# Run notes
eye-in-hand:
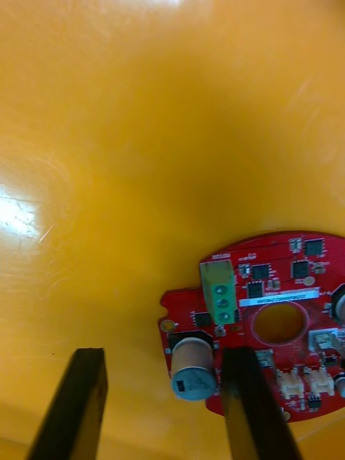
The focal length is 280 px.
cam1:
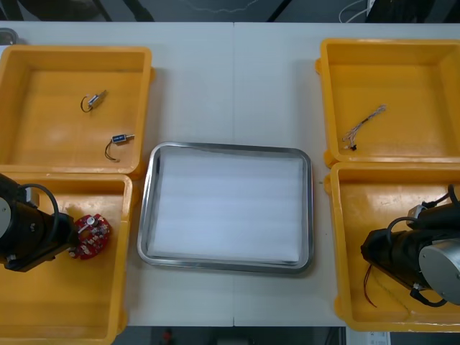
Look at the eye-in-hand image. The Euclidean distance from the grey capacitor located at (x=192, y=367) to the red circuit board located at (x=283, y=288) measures 4.2 cm.
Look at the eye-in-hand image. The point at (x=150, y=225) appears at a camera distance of 9.6 cm.
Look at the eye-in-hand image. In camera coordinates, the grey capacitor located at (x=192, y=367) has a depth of 9.4 cm.
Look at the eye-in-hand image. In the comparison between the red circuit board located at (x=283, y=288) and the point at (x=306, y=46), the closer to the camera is the point at (x=306, y=46).
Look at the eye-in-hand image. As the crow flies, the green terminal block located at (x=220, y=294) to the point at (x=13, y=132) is 7.8 cm.
